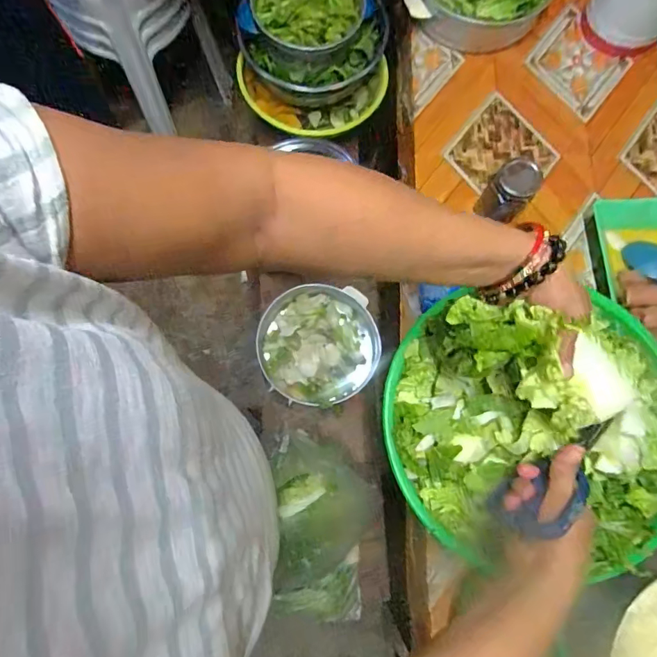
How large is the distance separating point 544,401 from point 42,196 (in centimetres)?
38.7

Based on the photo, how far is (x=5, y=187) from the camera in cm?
16.0

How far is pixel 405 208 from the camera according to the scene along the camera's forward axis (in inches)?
13.00

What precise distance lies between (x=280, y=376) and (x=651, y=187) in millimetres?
698

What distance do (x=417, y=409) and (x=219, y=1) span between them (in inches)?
43.80

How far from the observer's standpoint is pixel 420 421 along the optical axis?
0.477 meters

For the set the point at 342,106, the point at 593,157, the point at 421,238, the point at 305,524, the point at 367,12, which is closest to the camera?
the point at 421,238

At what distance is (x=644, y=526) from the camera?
18.37 inches

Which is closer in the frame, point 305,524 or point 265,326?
point 305,524

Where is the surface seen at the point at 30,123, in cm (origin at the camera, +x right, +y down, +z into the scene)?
(-11.8, -7.9, 17.4)

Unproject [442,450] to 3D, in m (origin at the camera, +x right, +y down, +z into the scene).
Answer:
(0.118, 0.131, 0.462)

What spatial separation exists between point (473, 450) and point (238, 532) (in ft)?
0.967

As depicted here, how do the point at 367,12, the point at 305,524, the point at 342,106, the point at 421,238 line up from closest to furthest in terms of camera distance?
the point at 421,238
the point at 305,524
the point at 367,12
the point at 342,106

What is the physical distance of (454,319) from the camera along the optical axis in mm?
396

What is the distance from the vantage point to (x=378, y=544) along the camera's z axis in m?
0.818

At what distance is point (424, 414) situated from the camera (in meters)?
0.478

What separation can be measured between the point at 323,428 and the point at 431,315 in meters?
0.448

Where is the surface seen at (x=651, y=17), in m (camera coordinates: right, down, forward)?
(0.505, -0.482, 0.755)

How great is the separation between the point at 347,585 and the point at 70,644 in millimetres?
720

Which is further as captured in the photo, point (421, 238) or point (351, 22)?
point (351, 22)

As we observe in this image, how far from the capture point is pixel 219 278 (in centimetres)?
136.9

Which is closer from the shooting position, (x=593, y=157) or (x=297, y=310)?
(x=593, y=157)

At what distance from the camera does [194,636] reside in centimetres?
18.3
